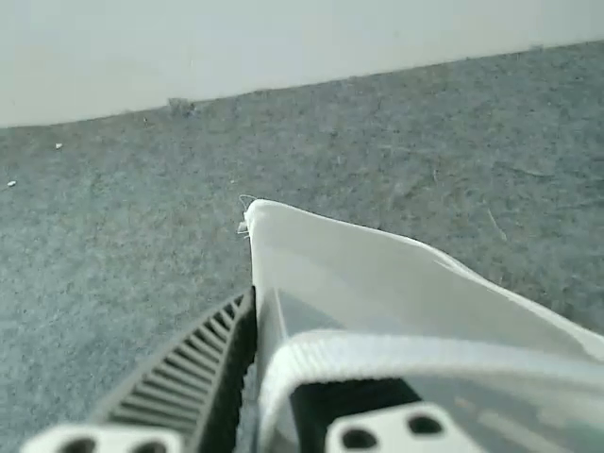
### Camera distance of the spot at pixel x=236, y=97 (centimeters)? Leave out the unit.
46.5

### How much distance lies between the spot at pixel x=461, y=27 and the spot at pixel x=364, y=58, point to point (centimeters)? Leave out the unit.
10.1

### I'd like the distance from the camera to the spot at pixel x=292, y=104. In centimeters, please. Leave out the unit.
43.9

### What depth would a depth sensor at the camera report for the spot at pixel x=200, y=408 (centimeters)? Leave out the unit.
8.3

